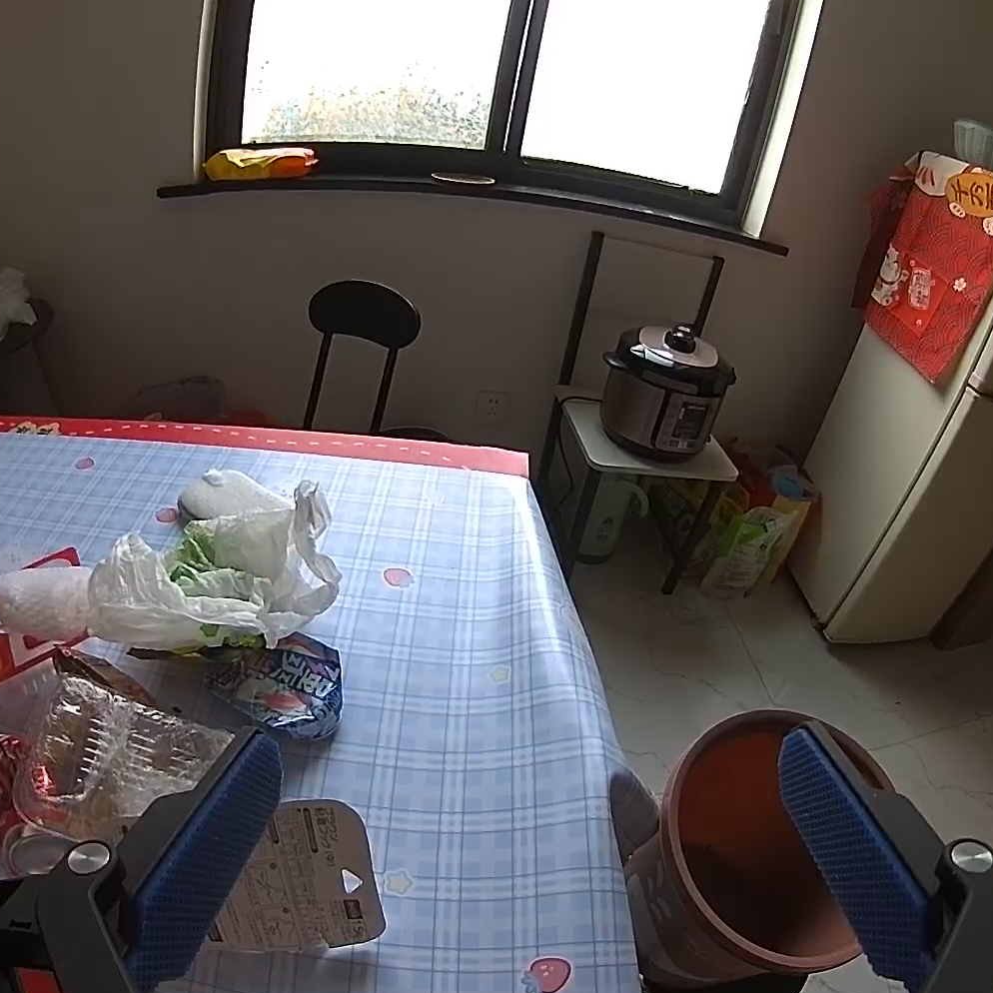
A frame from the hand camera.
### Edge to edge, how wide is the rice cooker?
27 centimeters

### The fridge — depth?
127 centimeters

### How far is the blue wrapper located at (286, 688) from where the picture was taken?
44 centimeters

